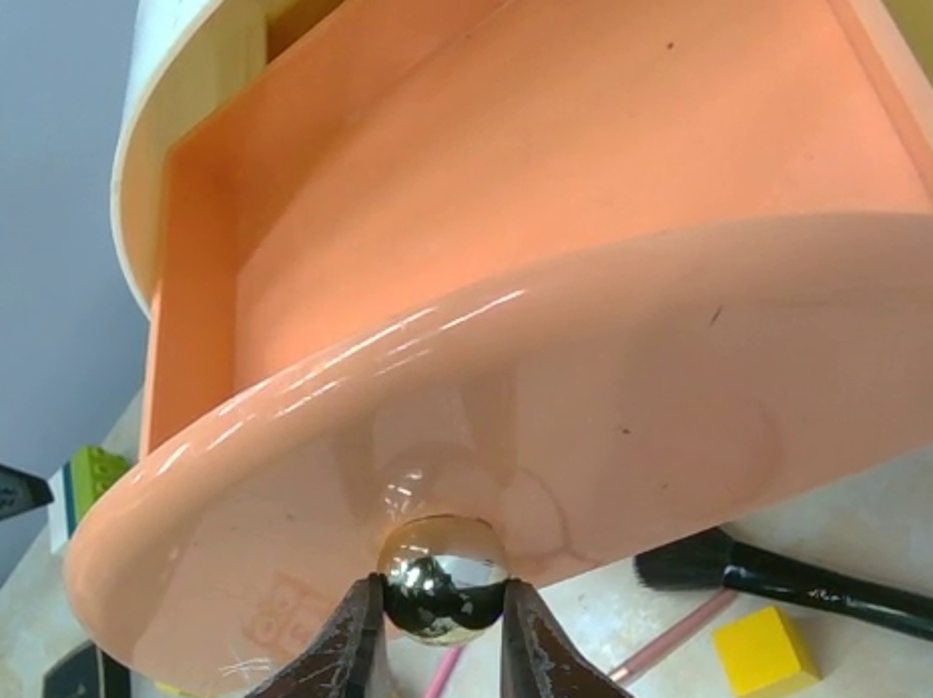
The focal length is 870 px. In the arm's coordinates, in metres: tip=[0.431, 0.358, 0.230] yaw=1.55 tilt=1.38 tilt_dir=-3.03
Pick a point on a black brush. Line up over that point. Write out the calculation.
Black brush: pixel (707, 560)
Where the gripper would land: (451, 600)
Gap right in the image ≈ -0.013 m, ignoring height (the point only appears right of the landing spot because of the viewpoint)
Gap up in the image ≈ 0.073 m
Image right, in the arm's axes = (cos(yaw), sin(yaw)) = (cos(1.55), sin(1.55)) = (0.021, 1.000)
Image up, in the arm's axes = (-sin(yaw), cos(yaw)) = (-1.000, 0.021)
Move = gap right × image right + gap up × image up = -0.013 × (0.021, 1.000) + 0.073 × (-1.000, 0.021) = (-0.073, -0.011) m
Goal = tip + move = (0.431, 0.358) + (-0.073, -0.011) = (0.358, 0.347) m
Distance to move = √((-0.073)² + (-0.011)²) = 0.074 m
Lined up before the move (within 0.02 m)? 0.074 ≥ 0.02, so no
